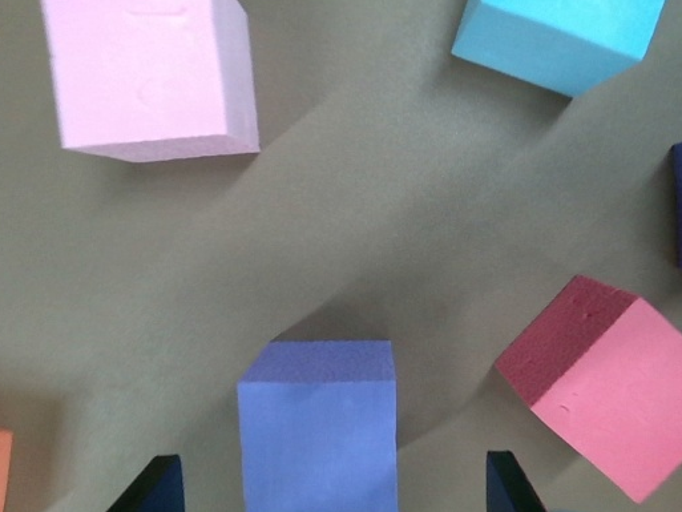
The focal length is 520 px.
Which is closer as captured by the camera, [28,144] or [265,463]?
[265,463]

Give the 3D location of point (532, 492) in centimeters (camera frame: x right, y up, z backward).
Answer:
(4.6, -5.7, -11.9)

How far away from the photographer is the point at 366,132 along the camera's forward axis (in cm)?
24.0

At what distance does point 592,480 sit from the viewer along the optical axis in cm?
24.9

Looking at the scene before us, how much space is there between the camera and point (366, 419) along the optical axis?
0.192 metres

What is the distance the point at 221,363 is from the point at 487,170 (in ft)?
0.519

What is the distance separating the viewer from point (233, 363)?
255mm

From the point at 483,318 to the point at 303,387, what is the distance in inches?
3.92

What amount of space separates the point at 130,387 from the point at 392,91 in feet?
0.631

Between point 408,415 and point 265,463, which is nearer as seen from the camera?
point 265,463

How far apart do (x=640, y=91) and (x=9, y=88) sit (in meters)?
0.291

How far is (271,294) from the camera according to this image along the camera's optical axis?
250 mm

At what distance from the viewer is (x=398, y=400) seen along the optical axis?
0.825 feet

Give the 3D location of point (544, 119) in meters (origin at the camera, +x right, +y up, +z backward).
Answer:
(0.094, 0.063, -0.233)

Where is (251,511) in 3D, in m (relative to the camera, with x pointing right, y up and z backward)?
(-0.035, -0.099, -0.198)

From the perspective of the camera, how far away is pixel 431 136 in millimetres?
238

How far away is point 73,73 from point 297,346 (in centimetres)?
14.1

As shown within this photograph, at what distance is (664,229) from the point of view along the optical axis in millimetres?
234

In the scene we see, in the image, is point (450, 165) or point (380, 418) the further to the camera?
point (450, 165)

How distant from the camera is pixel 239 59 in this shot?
0.715 ft

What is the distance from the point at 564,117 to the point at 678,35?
62 millimetres
